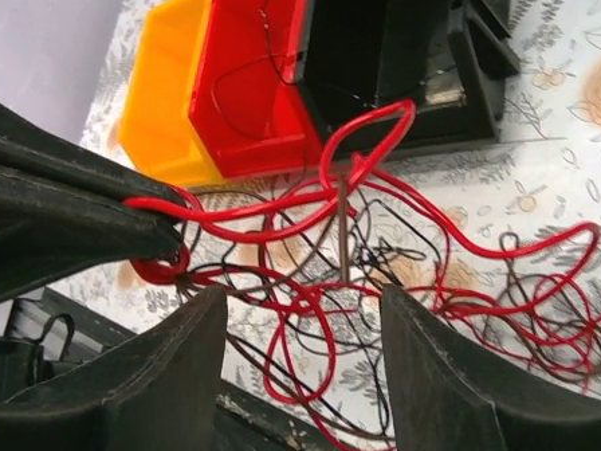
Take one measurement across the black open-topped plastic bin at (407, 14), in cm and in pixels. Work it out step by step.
Actual size ≈ 12.8 cm
Opposite edges: (305, 19), (508, 32)
Apparent size = √((508 - 305)² + (32 - 19)²) = 203 px
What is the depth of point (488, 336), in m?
0.295
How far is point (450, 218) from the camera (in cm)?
33.0
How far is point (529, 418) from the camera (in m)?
0.053
